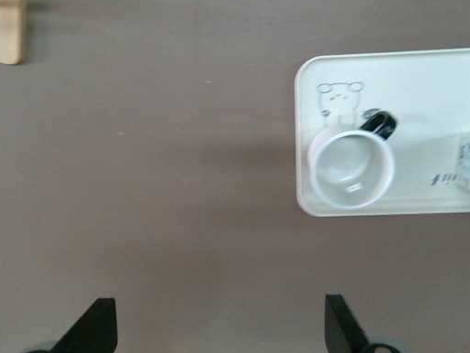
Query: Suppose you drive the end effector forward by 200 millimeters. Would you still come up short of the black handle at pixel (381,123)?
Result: Yes.
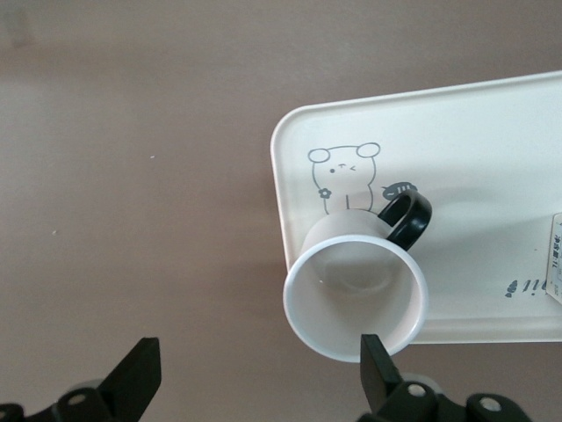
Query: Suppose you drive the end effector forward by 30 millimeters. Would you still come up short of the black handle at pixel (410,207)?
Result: Yes.
